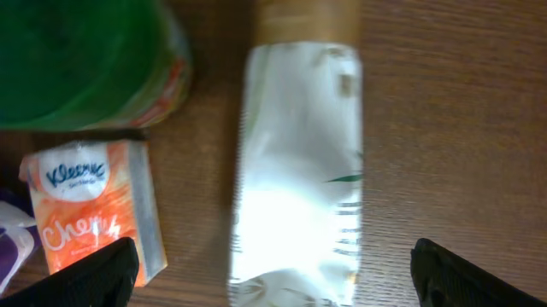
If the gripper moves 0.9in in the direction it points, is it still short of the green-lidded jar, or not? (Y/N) N
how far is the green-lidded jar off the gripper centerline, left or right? 2.0in to the left
